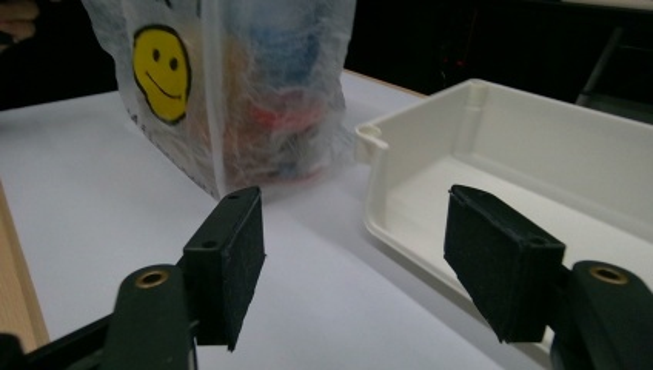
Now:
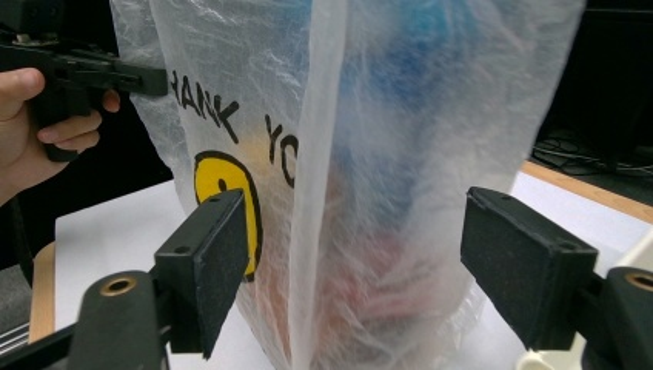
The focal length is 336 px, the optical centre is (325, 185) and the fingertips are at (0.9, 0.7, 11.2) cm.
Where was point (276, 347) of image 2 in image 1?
[203, 165]
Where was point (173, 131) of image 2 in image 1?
[115, 20]
